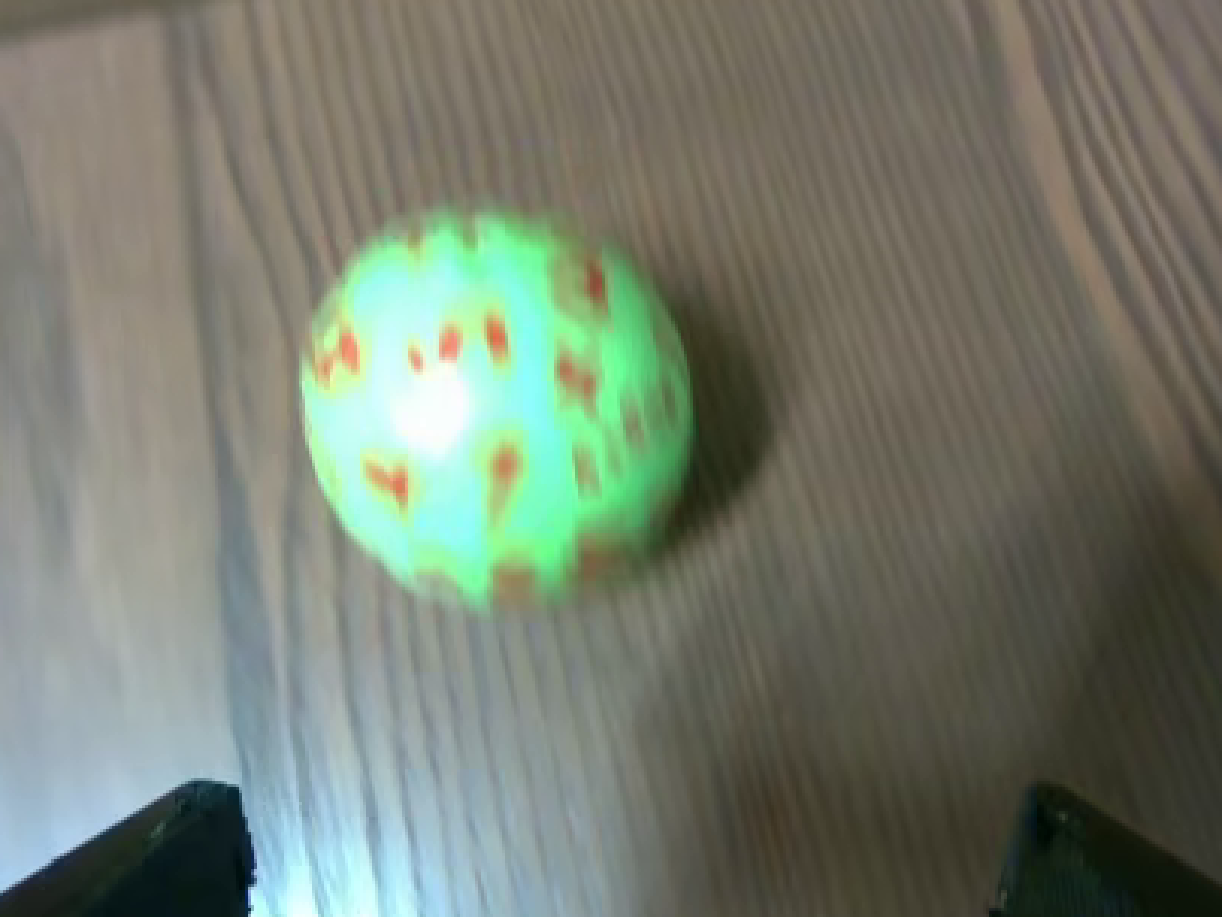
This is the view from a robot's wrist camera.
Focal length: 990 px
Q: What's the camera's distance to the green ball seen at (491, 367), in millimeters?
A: Maybe 142 mm.
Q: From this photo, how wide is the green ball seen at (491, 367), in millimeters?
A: I'd estimate 61 mm.
